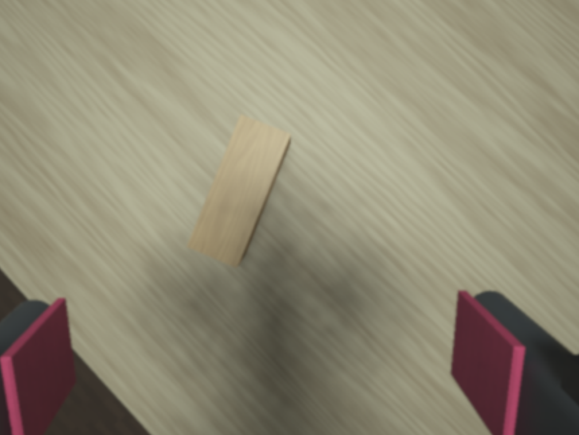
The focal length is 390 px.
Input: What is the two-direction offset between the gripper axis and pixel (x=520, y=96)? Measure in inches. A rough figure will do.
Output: 9 in right and 2 in up in the tool frame.
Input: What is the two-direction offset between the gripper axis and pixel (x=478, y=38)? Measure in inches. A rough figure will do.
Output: 8 in right and 4 in up in the tool frame.
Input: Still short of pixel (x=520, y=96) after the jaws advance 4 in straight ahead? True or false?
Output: true
